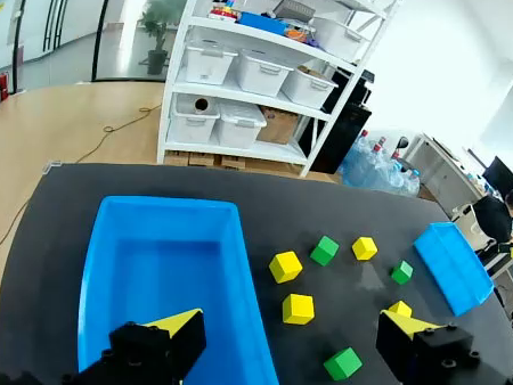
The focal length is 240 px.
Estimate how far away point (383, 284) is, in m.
0.408
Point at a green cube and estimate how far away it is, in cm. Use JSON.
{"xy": [343, 363], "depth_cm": 24.8}
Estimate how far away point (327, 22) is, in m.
1.061
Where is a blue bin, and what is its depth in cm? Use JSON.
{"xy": [463, 278], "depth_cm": 41.5}
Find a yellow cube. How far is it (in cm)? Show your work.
Pixel: (285, 265)
Edges: (273, 272), (297, 260)
Size in the image = sqrt((297 - 273)^2 + (272 - 260)^2) = 27 px
Actual size: about 3.7 cm
Distance from the camera = focal length * actual size / size in the image = 240 * 3.7 / 27 = 32.9 cm
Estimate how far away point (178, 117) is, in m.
1.207
